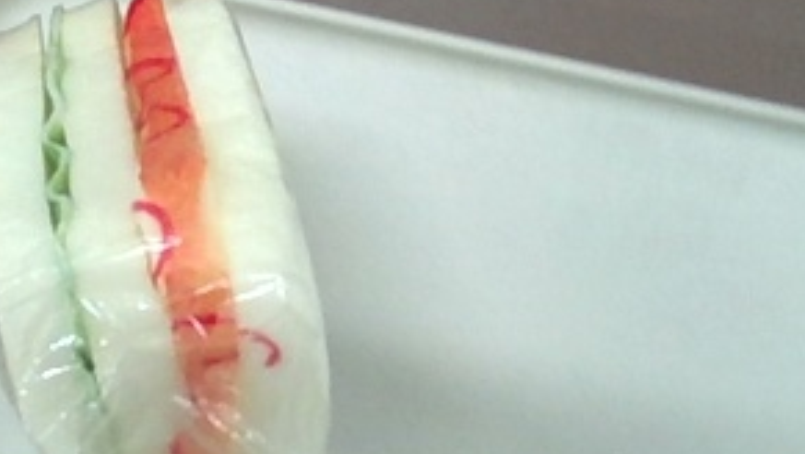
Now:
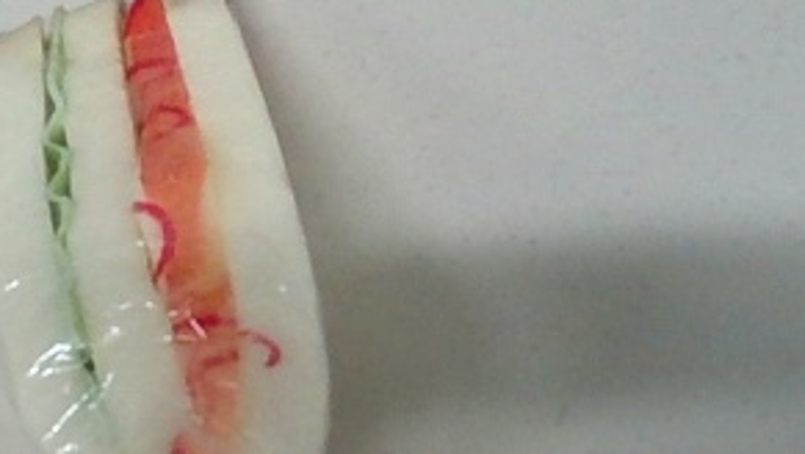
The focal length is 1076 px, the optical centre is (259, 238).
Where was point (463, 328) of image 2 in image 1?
out of view
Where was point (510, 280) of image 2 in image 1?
out of view
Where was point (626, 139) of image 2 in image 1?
out of view
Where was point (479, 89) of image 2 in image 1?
[635, 451]
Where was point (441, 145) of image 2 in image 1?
out of view
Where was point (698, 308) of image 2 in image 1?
out of view
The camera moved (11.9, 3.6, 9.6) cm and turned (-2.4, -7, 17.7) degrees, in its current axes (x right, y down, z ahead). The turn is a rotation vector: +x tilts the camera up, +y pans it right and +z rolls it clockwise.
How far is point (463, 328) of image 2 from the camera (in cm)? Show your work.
In image 1: out of view, so can't triangulate
Depth ≈ 21.6 cm
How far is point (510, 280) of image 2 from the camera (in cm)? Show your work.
In image 1: out of view, so can't triangulate
Depth ≈ 21.4 cm
